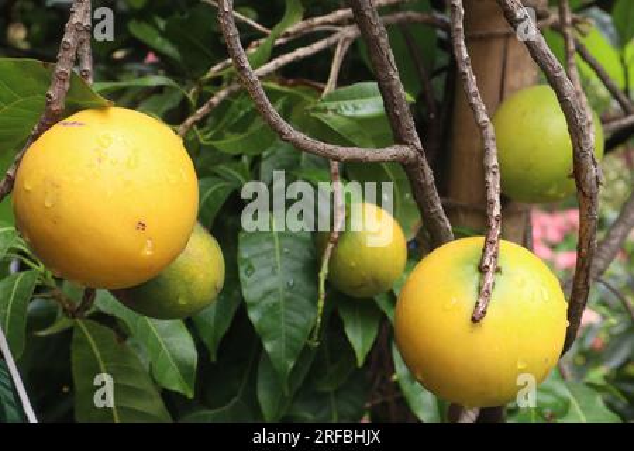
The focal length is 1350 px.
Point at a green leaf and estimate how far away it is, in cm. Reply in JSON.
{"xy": [279, 291], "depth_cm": 83.5}
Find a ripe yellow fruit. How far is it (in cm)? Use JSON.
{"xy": [106, 198], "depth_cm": 58.5}
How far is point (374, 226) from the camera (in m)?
0.81
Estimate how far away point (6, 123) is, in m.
0.65
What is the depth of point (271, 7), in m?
1.02
